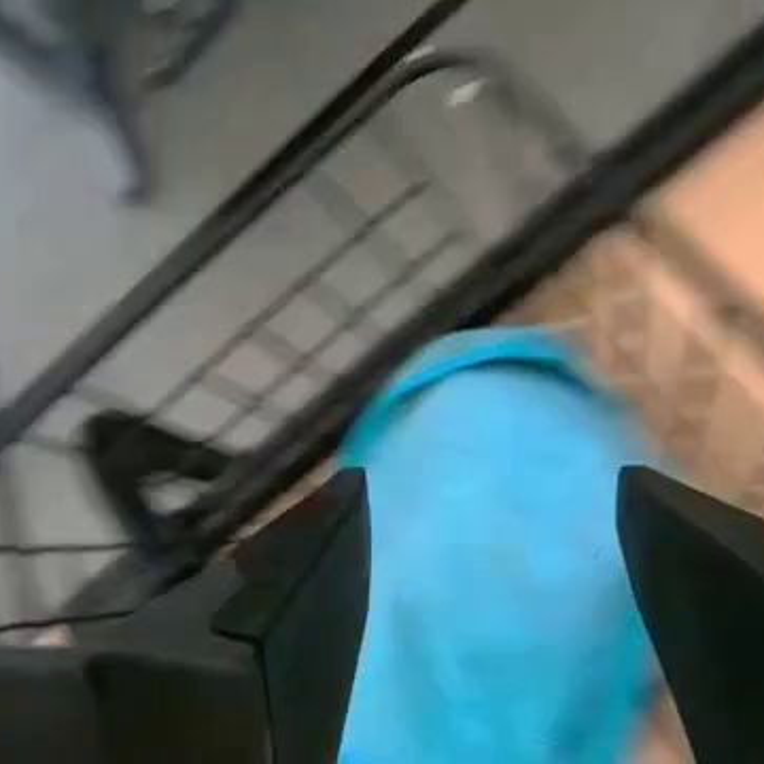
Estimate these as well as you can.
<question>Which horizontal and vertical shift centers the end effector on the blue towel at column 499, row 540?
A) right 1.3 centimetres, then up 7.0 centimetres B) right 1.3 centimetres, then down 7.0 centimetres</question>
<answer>B)</answer>
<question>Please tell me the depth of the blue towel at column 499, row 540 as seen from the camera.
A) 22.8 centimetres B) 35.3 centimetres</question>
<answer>A)</answer>
